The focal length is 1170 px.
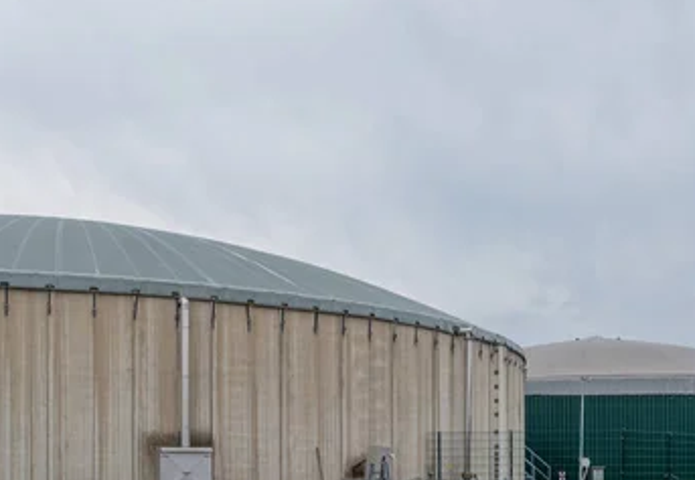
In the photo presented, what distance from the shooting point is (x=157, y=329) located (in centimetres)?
2201

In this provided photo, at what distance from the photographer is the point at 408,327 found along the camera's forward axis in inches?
1012

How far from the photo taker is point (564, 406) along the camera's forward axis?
38158 mm

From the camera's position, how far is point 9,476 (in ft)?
67.6

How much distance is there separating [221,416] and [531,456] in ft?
56.0

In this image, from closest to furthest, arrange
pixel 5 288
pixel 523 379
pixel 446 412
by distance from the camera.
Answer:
pixel 5 288 < pixel 446 412 < pixel 523 379

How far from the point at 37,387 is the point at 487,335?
12129 millimetres

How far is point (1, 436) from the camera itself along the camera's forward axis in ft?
67.7

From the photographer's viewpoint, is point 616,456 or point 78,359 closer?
point 78,359

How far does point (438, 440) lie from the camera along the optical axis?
25.7 m

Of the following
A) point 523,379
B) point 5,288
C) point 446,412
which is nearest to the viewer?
point 5,288

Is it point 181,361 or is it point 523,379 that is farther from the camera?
point 523,379

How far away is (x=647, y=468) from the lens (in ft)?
117

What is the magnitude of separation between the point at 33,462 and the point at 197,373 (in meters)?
3.34

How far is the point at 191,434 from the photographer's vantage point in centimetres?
2206

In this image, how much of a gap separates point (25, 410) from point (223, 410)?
12.1 feet

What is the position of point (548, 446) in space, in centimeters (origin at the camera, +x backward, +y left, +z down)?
(-3736, -645, 665)

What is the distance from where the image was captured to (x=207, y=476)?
2175cm

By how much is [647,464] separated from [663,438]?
152 centimetres

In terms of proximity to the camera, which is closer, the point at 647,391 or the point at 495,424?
the point at 495,424

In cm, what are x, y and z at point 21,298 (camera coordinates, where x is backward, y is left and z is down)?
(-2106, 578, 105)

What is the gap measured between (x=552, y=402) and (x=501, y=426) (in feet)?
29.9

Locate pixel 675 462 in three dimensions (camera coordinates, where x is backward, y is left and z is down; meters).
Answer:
(-35.97, -10.21, 6.94)
